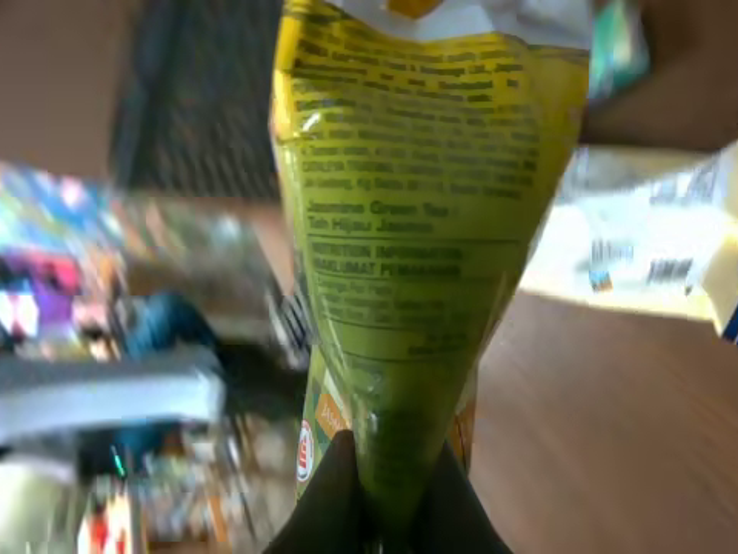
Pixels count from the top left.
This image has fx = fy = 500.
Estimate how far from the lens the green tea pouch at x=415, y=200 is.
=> 2.8 in
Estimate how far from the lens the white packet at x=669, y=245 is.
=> 11.4 in
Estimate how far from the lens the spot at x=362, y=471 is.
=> 2.9 in
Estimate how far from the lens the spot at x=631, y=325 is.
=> 13.5 in
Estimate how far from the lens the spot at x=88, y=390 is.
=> 18.4 in
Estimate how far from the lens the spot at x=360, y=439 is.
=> 2.9 in
